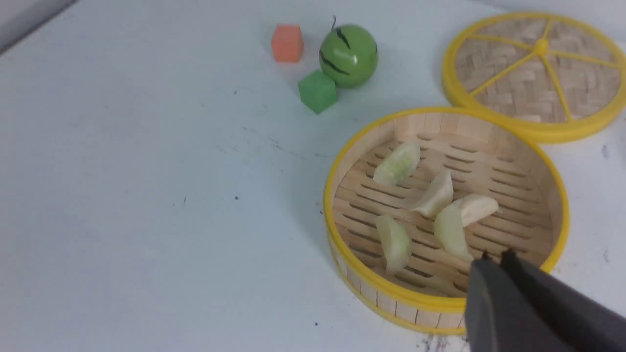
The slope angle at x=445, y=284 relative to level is 6°.
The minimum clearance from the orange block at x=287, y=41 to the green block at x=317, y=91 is 7.0 centimeters.
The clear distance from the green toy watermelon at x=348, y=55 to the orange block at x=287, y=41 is 6.9 centimeters.
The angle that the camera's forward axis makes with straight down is 37°.
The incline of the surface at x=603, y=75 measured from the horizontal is 14°.
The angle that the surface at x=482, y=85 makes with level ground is 11°.
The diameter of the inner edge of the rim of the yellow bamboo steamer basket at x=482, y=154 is 21.0 centimeters.
